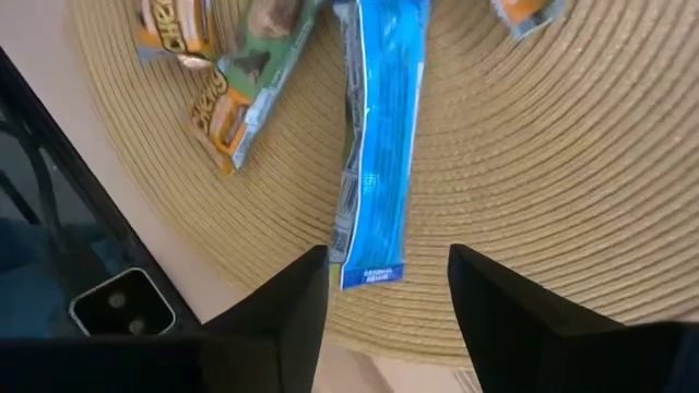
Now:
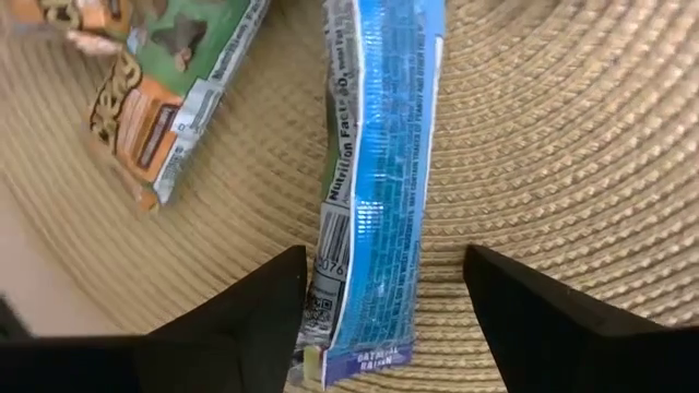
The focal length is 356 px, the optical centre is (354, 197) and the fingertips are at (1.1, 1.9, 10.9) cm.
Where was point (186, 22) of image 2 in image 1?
[257, 53]
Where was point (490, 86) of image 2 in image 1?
[460, 91]
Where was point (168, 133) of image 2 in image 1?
[243, 123]
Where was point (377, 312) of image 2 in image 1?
[375, 242]
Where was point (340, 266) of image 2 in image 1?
[353, 212]
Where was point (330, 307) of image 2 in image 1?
[346, 237]
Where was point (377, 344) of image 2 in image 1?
[376, 264]
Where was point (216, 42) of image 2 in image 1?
[275, 64]
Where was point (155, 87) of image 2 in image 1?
[236, 94]
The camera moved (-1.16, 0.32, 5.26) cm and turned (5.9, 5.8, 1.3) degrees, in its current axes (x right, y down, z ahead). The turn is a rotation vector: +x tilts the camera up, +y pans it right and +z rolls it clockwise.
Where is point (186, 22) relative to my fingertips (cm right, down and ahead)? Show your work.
Same point in image 1: (257, 53)
Lens distortion: small
With the camera's turn undone = (257, 53) rotated by (-5.9, -5.8, -1.3) degrees = (218, 93)
Disparity in y = 93 − 22 = 71 px
Pixels from centre = 93 − 197 = -104 px
Depth = (focal length × move down − pixels from centre × move ahead) ÷ disparity = (356 × 0.32 − (-104) × 5.26) ÷ 71 = (113.92 − (-547.04)) ÷ 71 = 660.96 ÷ 71 = 9.3 cm
Right of the camera = (x − centre x) × depth ÷ focal length = (186 − 354) × 9.3 ÷ 356 = -4.4 cm
Down from the camera = (y − centre y) × depth ÷ focal length = (22 − 197) × 9.3 ÷ 356 = -4.6 cm
From the fingertips = (right, down, depth) − fingertips = (-4.4, -4.6, 9.3) − (1.1, 1.9, 10.9) = (-5.5, -6.5, -1.6) cm
Between the fingers? no
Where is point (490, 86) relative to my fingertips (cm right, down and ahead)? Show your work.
Same point in image 1: (460, 91)
Lens distortion: small
With the camera's turn undone = (460, 91) rotated by (-5.9, -5.8, -1.3) degrees = (418, 130)
Disparity in x = 418 − 490 = -72 px
Pixels from centre = 418 − 354 = 64 px
Depth = (focal length × move right − pixels from centre × move ahead) ÷ disparity = (356 × (-1.16) − 64 × 5.26) ÷ (-72) = (-412.96 − 336.64) ÷ (-72) = -749.6 ÷ (-72) = 10.4 cm
Right of the camera = (x − centre x) × depth ÷ focal length = (490 − 354) × 10.4 ÷ 356 = 4.0 cm
Down from the camera = (y − centre y) × depth ÷ focal length = (86 − 197) × 10.4 ÷ 356 = -3.2 cm
From the fingertips = (right, down, depth) − fingertips = (4.0, -3.2, 10.4) − (1.1, 1.9, 10.9) = (2.9, -5.1, -0.5) cm
Between the fingers? no
